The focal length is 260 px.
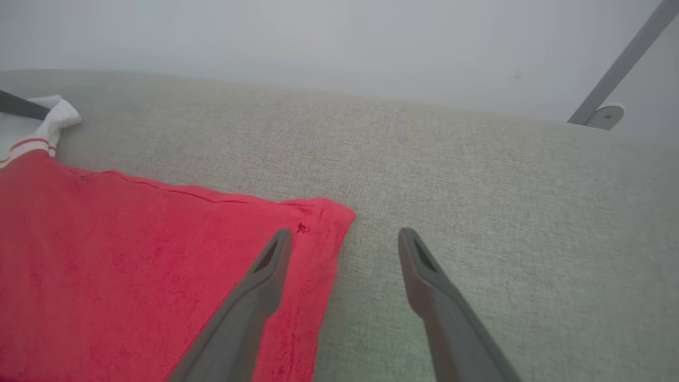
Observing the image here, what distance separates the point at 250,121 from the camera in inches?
9.94

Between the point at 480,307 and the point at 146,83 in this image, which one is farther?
the point at 146,83

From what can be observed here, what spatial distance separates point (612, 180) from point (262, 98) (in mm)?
326

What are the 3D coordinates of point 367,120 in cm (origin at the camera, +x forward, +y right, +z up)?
(24.7, 2.7, 6.7)

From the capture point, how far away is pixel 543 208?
0.186m

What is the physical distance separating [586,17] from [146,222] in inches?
19.79

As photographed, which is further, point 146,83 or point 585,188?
point 146,83

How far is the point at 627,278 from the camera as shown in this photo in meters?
0.157

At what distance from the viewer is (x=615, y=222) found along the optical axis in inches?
7.11

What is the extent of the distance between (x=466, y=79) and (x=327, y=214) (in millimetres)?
342

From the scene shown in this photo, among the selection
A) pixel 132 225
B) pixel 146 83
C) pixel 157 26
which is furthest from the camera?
pixel 157 26

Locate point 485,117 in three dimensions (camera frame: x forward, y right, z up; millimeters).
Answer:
(246, 139, 70)

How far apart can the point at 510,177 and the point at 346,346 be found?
0.565 feet

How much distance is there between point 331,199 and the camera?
192 millimetres

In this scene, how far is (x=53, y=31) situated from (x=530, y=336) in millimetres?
787

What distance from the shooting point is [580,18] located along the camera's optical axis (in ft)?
0.972

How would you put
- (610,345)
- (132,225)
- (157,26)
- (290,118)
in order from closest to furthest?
(610,345)
(132,225)
(290,118)
(157,26)

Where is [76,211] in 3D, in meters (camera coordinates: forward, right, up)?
(0.183, -0.192, -0.015)

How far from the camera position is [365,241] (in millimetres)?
173

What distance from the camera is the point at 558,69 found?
35.1cm

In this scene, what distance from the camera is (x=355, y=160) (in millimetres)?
215

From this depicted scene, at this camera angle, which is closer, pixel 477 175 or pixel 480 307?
pixel 480 307

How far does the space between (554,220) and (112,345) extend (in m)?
0.288
